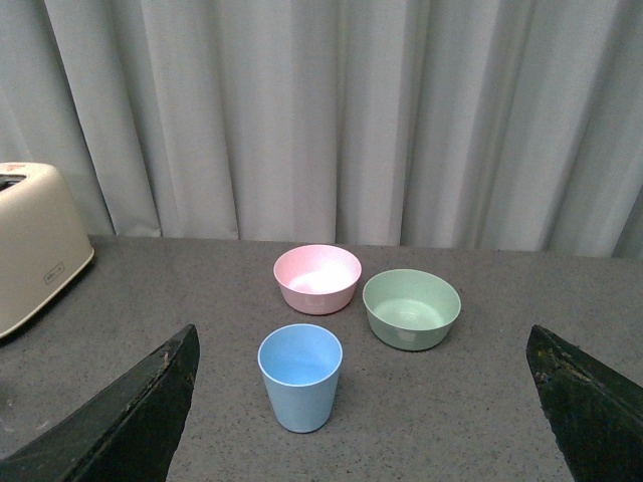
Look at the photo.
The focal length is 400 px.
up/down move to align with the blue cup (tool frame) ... 23.7 cm down
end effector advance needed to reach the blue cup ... 22.6 cm
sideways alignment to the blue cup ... 3.2 cm to the left
